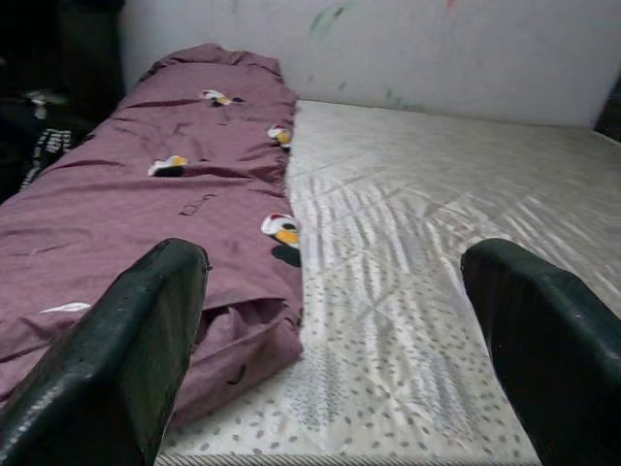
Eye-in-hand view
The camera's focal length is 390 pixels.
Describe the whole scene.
A bed-like surface with a pale, spotted cover stands against a light wall that has a few coloured marks on it. Fabric with a cartoon print is spread along the left side, and the area further left is dark. Two dark gripper fingers reach in from the lower corners.
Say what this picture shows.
It shows a gripper's view of a bed partly covered by a length of printed fabric.
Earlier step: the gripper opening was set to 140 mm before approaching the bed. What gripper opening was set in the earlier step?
140 mm
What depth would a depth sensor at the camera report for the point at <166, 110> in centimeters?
108.4
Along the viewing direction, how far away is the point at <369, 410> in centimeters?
41.1
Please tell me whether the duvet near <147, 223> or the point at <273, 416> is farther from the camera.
duvet near <147, 223>
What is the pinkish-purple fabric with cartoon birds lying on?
A pale, spotted mattress or pad
